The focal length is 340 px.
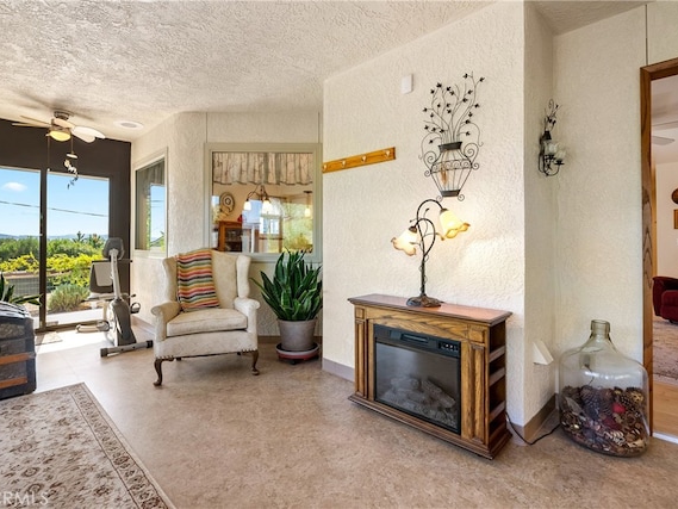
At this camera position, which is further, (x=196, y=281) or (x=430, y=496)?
(x=196, y=281)

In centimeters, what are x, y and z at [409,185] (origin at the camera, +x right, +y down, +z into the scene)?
(51, -51, 255)

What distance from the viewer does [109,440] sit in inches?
75.9

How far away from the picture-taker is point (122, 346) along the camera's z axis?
3536 mm

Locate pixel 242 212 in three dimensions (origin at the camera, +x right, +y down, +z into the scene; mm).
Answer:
(-1159, -497, 4034)

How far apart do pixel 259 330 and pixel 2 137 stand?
374 centimetres

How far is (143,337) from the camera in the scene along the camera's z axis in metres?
4.03

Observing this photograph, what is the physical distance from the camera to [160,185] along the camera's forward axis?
4299 millimetres

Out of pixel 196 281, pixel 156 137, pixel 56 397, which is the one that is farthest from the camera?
pixel 156 137

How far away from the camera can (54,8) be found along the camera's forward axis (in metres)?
2.05

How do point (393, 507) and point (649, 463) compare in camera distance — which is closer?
point (393, 507)

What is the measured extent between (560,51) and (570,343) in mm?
1957

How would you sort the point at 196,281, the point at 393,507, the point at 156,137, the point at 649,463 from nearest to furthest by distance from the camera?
the point at 393,507 < the point at 649,463 < the point at 196,281 < the point at 156,137

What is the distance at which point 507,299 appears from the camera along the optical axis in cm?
208

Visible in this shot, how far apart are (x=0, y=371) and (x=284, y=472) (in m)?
2.33

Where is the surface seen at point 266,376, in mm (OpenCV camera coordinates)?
(-639, 1060, 2957)

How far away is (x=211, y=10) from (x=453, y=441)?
2.95 meters

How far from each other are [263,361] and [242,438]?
1.33 m

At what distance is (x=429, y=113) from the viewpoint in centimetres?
244

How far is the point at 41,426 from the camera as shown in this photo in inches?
81.4

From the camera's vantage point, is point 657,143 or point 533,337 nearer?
point 533,337

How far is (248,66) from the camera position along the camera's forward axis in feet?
9.25

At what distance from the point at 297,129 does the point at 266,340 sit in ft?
8.07
